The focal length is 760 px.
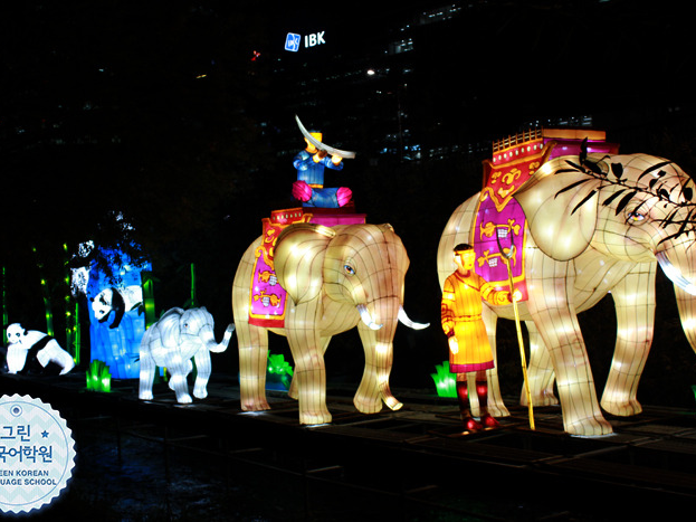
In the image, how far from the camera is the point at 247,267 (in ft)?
31.5

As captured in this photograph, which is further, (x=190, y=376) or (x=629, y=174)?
(x=190, y=376)

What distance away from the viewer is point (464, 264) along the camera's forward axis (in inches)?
275

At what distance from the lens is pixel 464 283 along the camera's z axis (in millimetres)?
7009

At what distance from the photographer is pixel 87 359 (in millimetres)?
22844

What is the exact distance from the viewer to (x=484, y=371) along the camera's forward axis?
23.1 feet

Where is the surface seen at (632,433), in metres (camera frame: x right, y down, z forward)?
(2.41, 1.45, 6.47)

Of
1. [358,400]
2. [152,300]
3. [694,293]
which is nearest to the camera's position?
[694,293]

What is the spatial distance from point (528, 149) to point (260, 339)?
13.5 ft

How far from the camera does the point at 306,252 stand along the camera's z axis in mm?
8137

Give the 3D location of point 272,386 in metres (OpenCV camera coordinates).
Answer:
(-1.29, 2.12, 12.96)

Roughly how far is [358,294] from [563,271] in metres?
2.13

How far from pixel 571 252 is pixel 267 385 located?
777 centimetres

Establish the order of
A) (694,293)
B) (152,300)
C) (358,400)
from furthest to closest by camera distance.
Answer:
(152,300)
(358,400)
(694,293)

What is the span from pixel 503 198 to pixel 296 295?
239cm

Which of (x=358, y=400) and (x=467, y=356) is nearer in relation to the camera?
(x=467, y=356)

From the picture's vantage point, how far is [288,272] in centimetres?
811

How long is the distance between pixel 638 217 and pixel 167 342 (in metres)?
6.64

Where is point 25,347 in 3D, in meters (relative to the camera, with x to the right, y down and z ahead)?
(-7.01, 1.87, 16.52)

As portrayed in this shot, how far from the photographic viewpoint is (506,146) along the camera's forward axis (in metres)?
7.52

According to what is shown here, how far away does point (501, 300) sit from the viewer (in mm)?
7039

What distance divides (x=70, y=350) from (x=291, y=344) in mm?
11931

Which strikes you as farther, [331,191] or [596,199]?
[331,191]
